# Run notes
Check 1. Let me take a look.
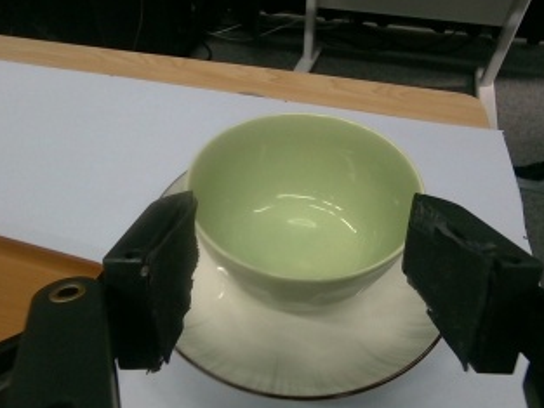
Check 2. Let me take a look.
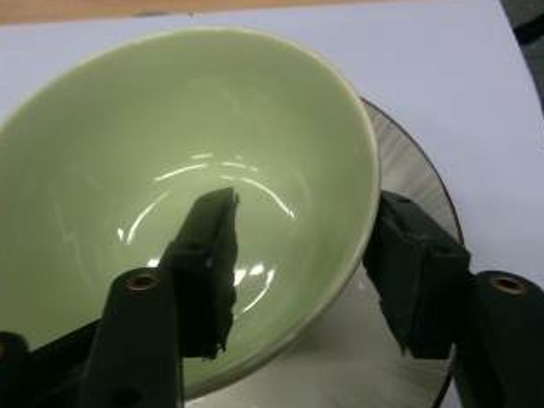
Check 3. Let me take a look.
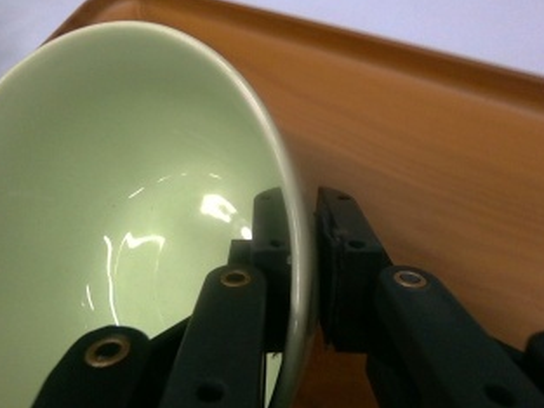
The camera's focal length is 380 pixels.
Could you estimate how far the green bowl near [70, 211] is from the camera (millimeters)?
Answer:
174
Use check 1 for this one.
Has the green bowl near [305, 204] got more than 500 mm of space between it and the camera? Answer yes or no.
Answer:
No.
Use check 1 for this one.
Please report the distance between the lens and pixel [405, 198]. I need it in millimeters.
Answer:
202
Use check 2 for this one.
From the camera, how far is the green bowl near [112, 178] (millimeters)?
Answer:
146
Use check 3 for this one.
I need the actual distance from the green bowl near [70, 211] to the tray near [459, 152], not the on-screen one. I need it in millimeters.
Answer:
171
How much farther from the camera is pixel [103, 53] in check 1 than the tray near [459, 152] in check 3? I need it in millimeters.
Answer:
354
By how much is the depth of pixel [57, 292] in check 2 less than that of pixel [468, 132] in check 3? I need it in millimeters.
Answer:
49
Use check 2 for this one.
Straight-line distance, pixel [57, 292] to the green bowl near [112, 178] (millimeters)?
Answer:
55
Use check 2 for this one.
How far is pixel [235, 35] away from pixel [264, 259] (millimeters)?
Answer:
85
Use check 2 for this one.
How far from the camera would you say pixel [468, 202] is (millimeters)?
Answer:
168
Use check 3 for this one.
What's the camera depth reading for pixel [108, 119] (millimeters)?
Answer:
162
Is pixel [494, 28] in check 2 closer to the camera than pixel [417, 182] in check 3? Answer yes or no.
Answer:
No.
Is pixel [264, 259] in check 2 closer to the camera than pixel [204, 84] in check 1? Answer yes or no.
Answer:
Yes.
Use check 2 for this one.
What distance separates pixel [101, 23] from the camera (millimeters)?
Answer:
277
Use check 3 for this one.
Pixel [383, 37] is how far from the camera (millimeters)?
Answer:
189
